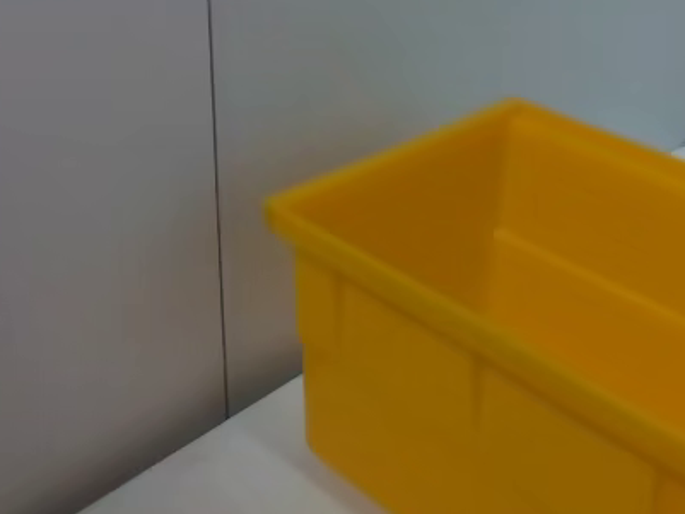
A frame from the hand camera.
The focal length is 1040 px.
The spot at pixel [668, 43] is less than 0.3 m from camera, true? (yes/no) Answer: no
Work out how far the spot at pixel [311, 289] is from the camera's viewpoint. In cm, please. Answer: roughly 36.5 cm
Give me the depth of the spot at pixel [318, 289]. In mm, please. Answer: roughly 362 mm
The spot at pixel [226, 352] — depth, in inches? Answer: roughly 17.6 in
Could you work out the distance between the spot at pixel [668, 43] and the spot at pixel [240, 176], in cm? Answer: roughly 31.6 cm
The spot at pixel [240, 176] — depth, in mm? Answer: roughly 408 mm
